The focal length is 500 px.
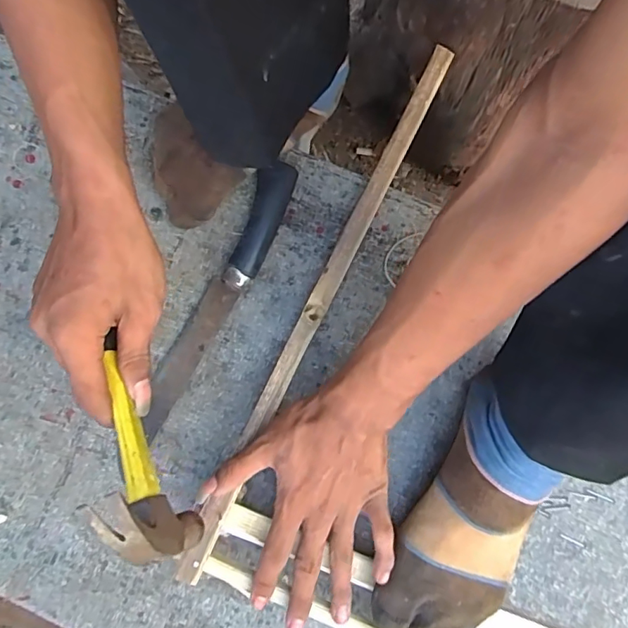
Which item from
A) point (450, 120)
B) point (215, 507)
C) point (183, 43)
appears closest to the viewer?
point (183, 43)

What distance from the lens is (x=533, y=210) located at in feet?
0.773

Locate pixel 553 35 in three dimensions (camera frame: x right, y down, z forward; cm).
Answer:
(21.2, -24.7, 44.5)

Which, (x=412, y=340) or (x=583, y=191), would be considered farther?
(x=412, y=340)

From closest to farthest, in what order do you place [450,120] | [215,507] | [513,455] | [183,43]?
[183,43] < [513,455] < [215,507] < [450,120]

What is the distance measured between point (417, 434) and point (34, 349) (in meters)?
0.341

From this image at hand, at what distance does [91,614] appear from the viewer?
1.318ft

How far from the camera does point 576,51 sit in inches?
7.99

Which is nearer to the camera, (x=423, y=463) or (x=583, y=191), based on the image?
(x=583, y=191)

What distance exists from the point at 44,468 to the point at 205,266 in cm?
21.8

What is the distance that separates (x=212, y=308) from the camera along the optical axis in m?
0.438

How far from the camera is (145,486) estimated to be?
292 millimetres

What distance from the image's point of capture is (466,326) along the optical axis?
0.288m

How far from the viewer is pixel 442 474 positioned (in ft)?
1.234

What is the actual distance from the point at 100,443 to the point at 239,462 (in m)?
0.137

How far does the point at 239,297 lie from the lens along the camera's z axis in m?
0.444

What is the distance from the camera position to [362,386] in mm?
329

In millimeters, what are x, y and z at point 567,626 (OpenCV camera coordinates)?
(197, 243, 390)

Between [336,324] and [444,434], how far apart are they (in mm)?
129

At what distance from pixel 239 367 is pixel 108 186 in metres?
0.197

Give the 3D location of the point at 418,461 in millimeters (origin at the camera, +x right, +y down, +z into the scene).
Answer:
(87, 123, 418)

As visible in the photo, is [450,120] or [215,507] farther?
[450,120]

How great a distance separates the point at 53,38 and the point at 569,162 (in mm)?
270
